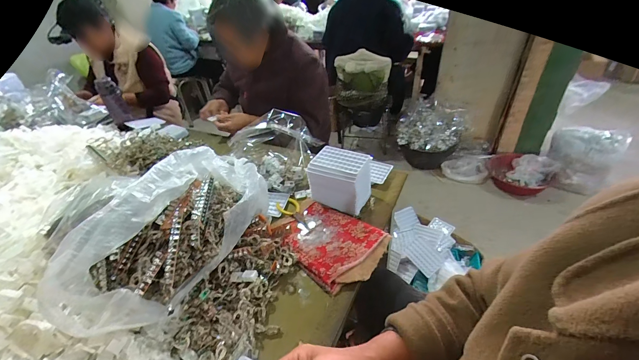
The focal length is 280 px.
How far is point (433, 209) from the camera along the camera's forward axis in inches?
63.10

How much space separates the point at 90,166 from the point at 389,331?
0.854m

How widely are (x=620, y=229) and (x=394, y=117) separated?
2.037 m

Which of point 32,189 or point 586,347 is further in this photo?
point 32,189

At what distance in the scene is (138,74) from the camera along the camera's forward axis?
55.64 inches

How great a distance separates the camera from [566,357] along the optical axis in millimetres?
149

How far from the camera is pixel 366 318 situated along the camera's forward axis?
0.583 meters

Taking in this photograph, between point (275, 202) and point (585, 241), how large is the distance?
0.590 metres

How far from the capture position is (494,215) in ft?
4.933

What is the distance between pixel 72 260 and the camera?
38.4 cm

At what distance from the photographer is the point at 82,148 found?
81.4cm

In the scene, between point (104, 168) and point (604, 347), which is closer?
point (604, 347)

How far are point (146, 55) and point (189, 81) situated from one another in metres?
1.281

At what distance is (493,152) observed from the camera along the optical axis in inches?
67.45

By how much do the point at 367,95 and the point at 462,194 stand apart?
80.3cm

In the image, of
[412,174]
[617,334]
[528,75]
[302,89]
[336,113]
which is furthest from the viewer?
[336,113]

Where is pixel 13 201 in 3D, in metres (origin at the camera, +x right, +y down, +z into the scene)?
(-0.669, 0.046, 0.617)

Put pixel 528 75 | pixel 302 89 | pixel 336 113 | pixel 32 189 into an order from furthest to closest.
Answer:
pixel 336 113, pixel 528 75, pixel 302 89, pixel 32 189

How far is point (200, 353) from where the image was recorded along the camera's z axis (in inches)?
17.32

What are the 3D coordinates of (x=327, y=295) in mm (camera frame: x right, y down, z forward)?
(14, 210, 515)

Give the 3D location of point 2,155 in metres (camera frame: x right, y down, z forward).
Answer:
(-0.813, -0.062, 0.724)

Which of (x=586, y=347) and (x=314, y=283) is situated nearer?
(x=586, y=347)

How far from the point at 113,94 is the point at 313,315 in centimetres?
116.4
